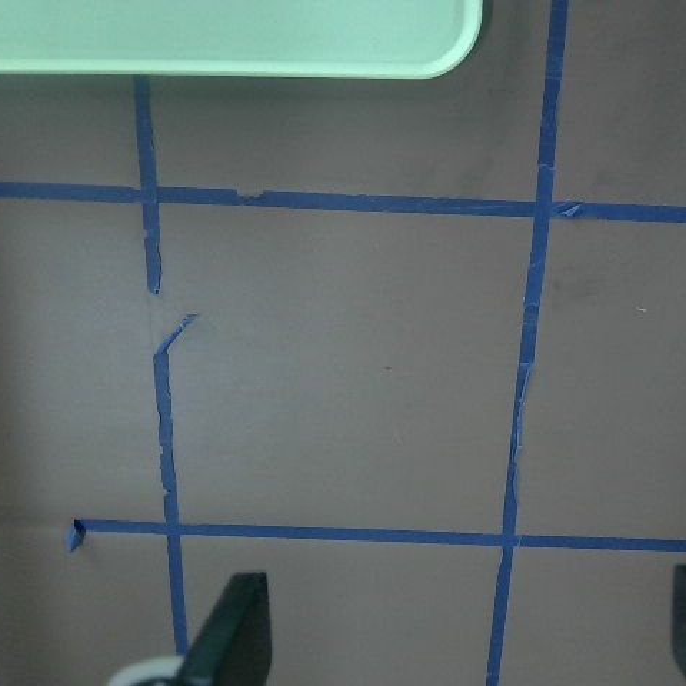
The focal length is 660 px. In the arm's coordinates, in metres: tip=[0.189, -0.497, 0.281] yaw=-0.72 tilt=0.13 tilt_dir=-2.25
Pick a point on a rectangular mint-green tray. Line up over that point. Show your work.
Rectangular mint-green tray: pixel (362, 39)
Spot straight below the gripper: (436, 333)
Offset right in the image ≈ -0.038 m
Offset up in the image ≈ 0.175 m
Image right, in the arm's axes = (cos(yaw), sin(yaw)) = (cos(-0.72), sin(-0.72)) = (0.752, -0.659)
Image up, in the arm's axes = (-sin(yaw), cos(yaw)) = (0.659, 0.752)
Move = offset right × image right + offset up × image up = -0.038 × (0.752, -0.659) + 0.175 × (0.659, 0.752) = (0.087, 0.157) m
Goal = tip + move = (0.189, -0.497) + (0.087, 0.157) = (0.276, -0.340) m
Length of the move = √(0.087² + 0.157²) = 0.179 m
Lined up already (within 0.02 m)? 0.179 ≥ 0.02, so no
